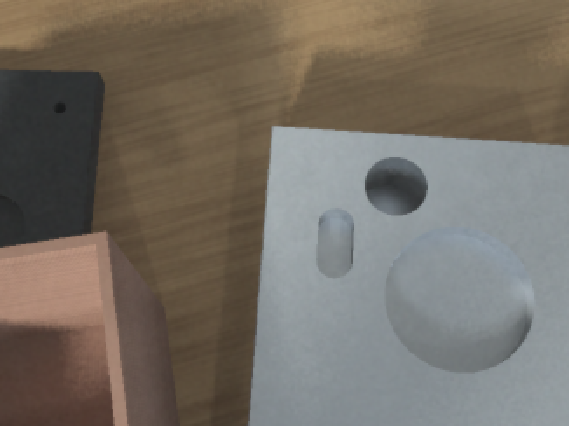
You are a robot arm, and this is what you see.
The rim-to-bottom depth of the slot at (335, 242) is 0.4 in.
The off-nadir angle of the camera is 20 degrees.
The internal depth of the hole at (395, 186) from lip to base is 1.0 in.
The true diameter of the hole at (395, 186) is 0.9 in.
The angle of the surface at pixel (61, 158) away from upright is 90 degrees.
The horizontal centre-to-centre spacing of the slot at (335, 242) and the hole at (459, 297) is 1.8 in.
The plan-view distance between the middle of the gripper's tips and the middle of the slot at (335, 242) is 3.2 in.
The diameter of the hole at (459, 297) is 2.0 in.
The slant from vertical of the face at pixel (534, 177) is 90 degrees.
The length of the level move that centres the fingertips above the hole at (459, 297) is 3.0 in.
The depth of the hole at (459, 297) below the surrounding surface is 0.3 in.
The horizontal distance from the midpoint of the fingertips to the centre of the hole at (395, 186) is 4.1 in.
